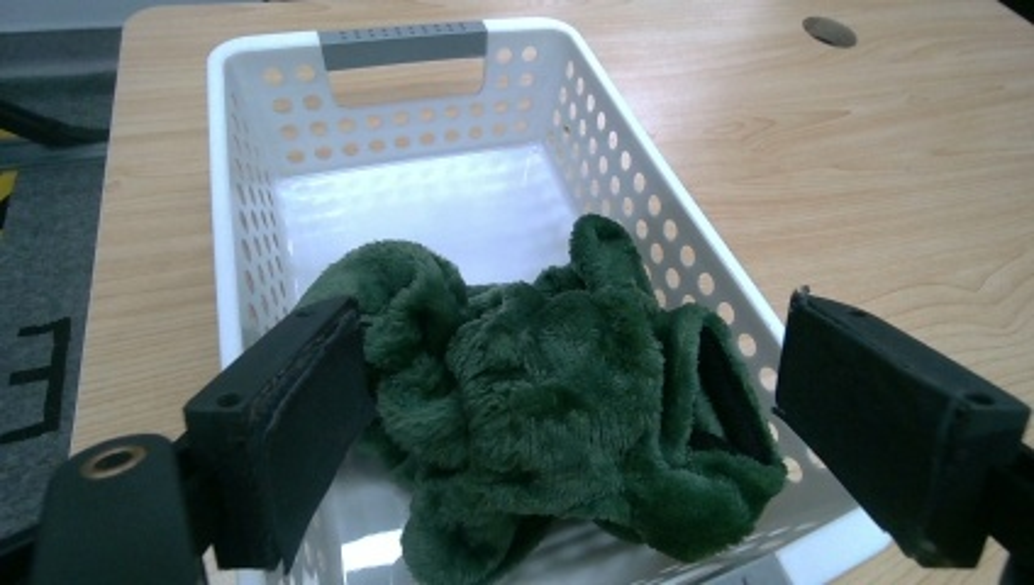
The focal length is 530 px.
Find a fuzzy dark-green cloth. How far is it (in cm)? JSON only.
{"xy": [569, 408], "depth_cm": 14.0}
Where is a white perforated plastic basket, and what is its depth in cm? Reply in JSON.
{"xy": [469, 174], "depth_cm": 30.2}
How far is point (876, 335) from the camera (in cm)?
7.9
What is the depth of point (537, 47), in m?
0.272
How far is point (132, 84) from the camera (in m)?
0.315
